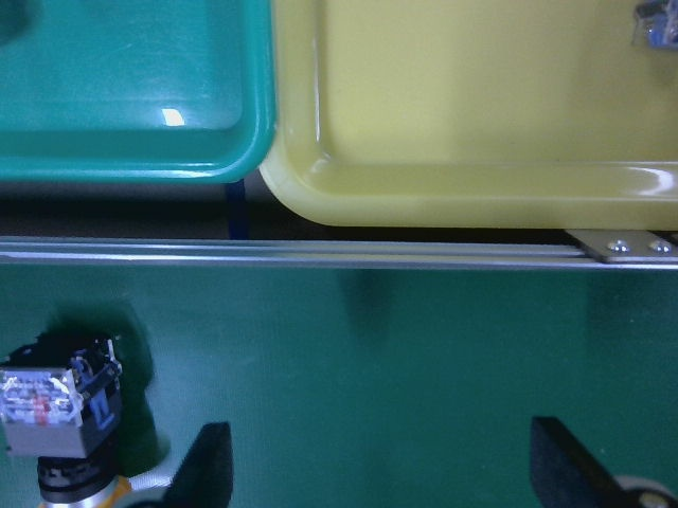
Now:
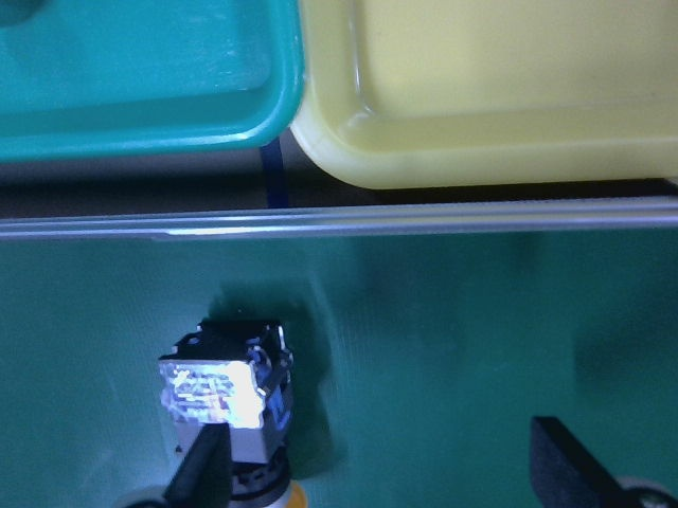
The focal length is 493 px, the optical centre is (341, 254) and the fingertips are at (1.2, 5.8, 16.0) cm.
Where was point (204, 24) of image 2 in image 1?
[182, 69]
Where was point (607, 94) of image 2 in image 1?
[523, 157]
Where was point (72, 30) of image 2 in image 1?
[49, 60]
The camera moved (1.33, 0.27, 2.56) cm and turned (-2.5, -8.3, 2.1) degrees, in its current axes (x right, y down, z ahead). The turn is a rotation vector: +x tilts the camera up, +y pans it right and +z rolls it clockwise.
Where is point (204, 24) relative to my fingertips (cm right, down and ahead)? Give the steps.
In image 1: (182, 69)
Lens distortion: small
Without the rotation = (182, 69) rotated by (2.5, 8.3, -2.1) degrees = (249, 56)
Disparity in x = 249 - 204 = 45 px
Pixels from centre = 249 - 341 = -92 px
Depth = (focal length × move right - pixels from centre × move ahead) / disparity = (493 × 1.33 - (-92) × 2.56) / 45 = (655.69 - (-235.52)) / 45 = 891.21 / 45 = 19.8 cm
Right of the camera = (x - centre x) × depth / focal length = (204 - 341) × 19.8 / 493 = -5.5 cm
Down from the camera = (y - centre y) × depth / focal length = (24 - 254) × 19.8 / 493 = -9.2 cm
Offset = (right, down, depth) - fingertips = (-5.5, -9.2, 19.8) - (1.2, 5.8, 16.0) = (-6.7, -15.0, 3.8) cm
Between the fingers? no
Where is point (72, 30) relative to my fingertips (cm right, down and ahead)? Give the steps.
In image 1: (49, 60)
Lens distortion: small
Without the rotation = (49, 60) rotated by (2.5, 8.3, -2.1) degrees = (128, 59)
Disparity in x = 128 - 72 = 56 px
Pixels from centre = 128 - 341 = -213 px
Depth = (focal length × move right - pixels from centre × move ahead) / disparity = (493 × 1.33 - (-213) × 2.56) / 56 = (655.69 - (-545.28)) / 56 = 1200.97 / 56 = 21.4 cm
Right of the camera = (x - centre x) × depth / focal length = (72 - 341) × 21.4 / 493 = -11.7 cm
Down from the camera = (y - centre y) × depth / focal length = (30 - 254) × 21.4 / 493 = -9.7 cm
Offset = (right, down, depth) - fingertips = (-11.7, -9.7, 21.4) - (1.2, 5.8, 16.0) = (-12.9, -15.5, 5.4) cm
Between the fingers? no
